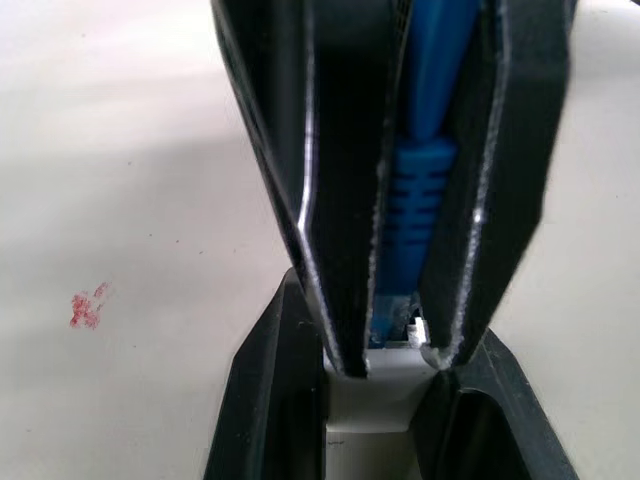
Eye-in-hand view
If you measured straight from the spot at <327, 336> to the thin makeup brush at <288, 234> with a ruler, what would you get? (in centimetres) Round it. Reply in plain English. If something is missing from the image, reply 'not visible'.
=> not visible
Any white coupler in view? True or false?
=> true
